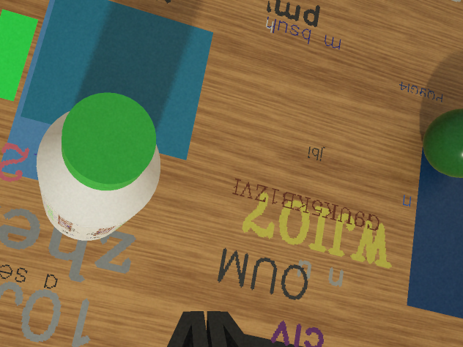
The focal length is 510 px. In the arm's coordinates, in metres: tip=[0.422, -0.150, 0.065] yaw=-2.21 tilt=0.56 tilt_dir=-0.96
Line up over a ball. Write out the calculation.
Ball: at (450, 143)
Spot straight below the gripper: (121, 300)
Error right in the image ≈ 0.189 m
Error up in the image ≈ 0.091 m
Image right, in the arm's axes = (cos(yaw), sin(yaw)) = (cos(-2.21), sin(-2.21)) = (-0.597, -0.803)
Image up, in the arm's axes = (-sin(yaw), cos(yaw)) = (0.803, -0.597)
Move = error right × image right + error up × image up = 0.189 × (-0.597, -0.803) + 0.091 × (0.803, -0.597) = (-0.040, -0.206) m
Goal = tip + move = (0.422, -0.150) + (-0.040, -0.206) = (0.382, -0.356) m
Distance to move = √((-0.040)² + (-0.206)²) = 0.210 m
Lined up before moving (within 0.02 m)? 0.210 ≥ 0.02, so no
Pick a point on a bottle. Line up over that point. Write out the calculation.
Bottle: at (97, 165)
Spot straight below the gripper: (121, 300)
Error right in the image ≈ -0.024 m
Error up in the image ≈ 0.047 m
Image right, in the arm's axes = (cos(yaw), sin(yaw)) = (cos(-2.21), sin(-2.21)) = (-0.597, -0.803)
Image up, in the arm's axes = (-sin(yaw), cos(yaw)) = (0.803, -0.597)
Move = error right × image right + error up × image up = -0.024 × (-0.597, -0.803) + 0.047 × (0.803, -0.597) = (0.052, -0.009) m
Goal = tip + move = (0.422, -0.150) + (0.052, -0.009) = (0.474, -0.159) m
Distance to move = √(0.052² + (-0.009)²) = 0.053 m
Lined up before moving (within 0.02 m)? 0.053 ≥ 0.02, so no
